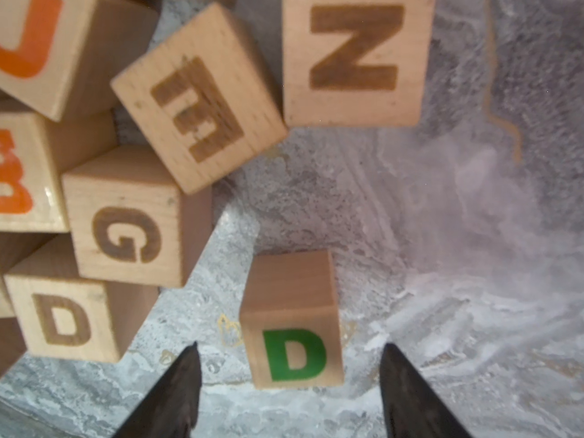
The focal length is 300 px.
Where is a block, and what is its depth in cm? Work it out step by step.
Position in the image: (359, 5)
Endpoints: (283, 42), (430, 41)
Apparent size = √((430 − 283)² + (42 − 41)²) = 147 px
Actual size ≈ 3.0 cm
Distance from the camera = focal length × actual size / apparent size = 300 × 3.0 / 147 = 6.1 cm
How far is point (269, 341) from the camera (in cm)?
9.1
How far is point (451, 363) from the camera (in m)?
0.130
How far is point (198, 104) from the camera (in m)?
0.068
